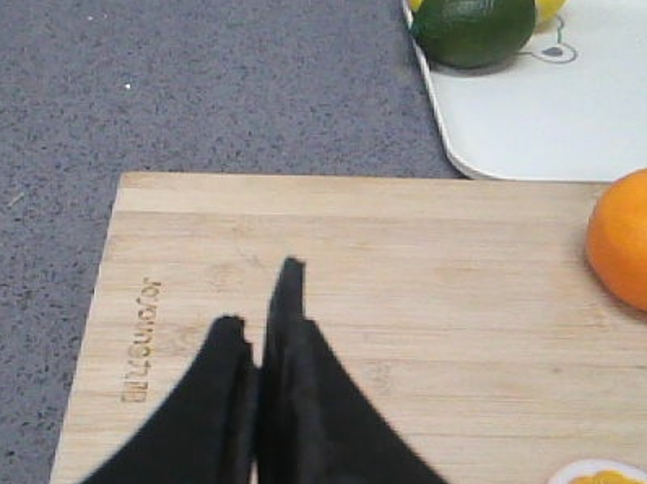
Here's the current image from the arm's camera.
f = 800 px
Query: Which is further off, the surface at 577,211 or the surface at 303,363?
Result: surface at 577,211
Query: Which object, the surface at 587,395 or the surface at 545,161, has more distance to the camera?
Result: surface at 545,161
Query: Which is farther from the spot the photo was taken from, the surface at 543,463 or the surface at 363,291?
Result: surface at 363,291
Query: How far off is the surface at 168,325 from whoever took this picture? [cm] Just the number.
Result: 35.3
